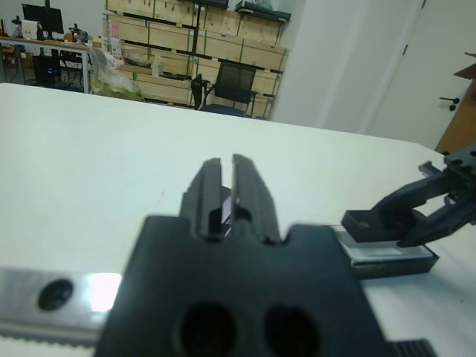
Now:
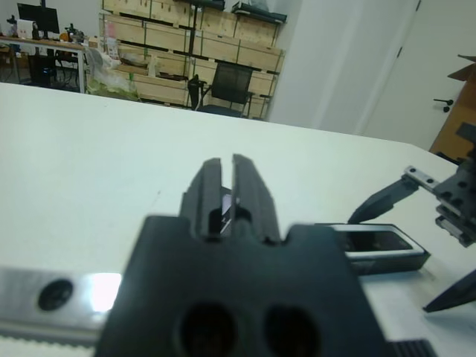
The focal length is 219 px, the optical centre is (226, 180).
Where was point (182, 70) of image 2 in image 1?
[185, 69]
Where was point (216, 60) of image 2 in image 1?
[219, 59]
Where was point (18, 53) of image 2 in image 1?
[23, 54]
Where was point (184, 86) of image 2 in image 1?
[187, 86]
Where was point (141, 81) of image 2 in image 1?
[145, 81]
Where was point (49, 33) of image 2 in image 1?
[53, 33]
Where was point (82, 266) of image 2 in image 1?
[84, 267]
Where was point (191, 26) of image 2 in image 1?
[194, 25]
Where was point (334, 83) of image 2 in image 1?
[338, 82]
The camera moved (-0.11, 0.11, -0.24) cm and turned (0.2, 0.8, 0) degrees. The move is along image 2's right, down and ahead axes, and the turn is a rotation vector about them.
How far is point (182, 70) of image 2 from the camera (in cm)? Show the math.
Match in image 1: (185, 69)
Lens distortion: small
With the camera's turn undone = (185, 69) rotated by (-0.2, -0.8, 0) degrees = (182, 70)
Disparity in x = 182 − 182 = 0 px, too small to triangulate
Depth by eye ≈ 301.3 cm
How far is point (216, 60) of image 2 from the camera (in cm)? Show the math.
Match in image 1: (219, 59)
Lens distortion: small
With the camera's turn undone = (219, 59) rotated by (-0.2, -0.8, 0) degrees = (216, 60)
Disparity in x = 216 − 216 = 0 px, too small to triangulate
Depth by eye ≈ 296.3 cm
